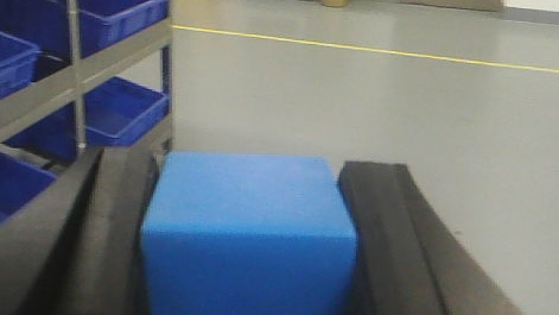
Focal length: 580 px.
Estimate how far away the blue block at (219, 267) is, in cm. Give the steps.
True span ≈ 3.1 cm
Opposite edges: (145, 267), (353, 267)
Span in the image = 353 - 145 = 208 px
Distance from the camera = focal length · true span / span in the image = 580 · 3.1 / 208 = 8.6 cm
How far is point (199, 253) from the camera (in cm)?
8.9
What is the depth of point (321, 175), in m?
0.11
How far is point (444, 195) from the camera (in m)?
2.13
